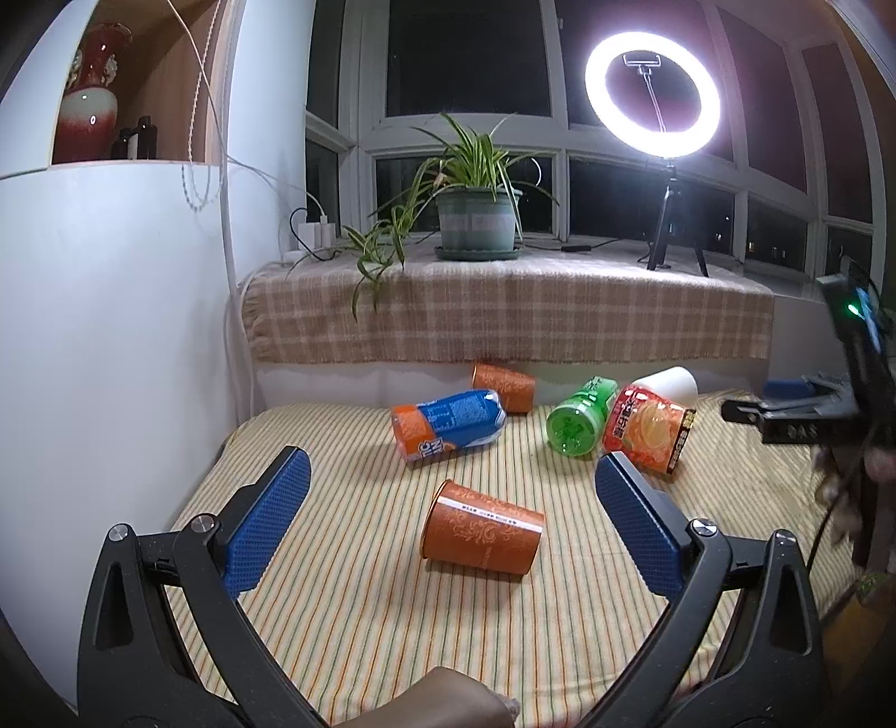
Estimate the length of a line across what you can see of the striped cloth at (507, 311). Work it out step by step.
Real size ~ 13.6 cm
Edges: (507, 262), (507, 361)
Size in pixels = 361 - 262 = 99 px
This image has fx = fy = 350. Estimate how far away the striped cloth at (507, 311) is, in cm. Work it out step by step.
Distance from the camera = focal length * real size / size in pixels = 350 * 13.6 / 99 = 48.1 cm
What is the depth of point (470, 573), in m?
0.237
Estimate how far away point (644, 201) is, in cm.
105.9
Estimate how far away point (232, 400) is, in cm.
46.1
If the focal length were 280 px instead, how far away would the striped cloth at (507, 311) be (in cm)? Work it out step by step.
Distance from the camera = focal length * real size / size in pixels = 280 * 13.6 / 99 = 38.5 cm
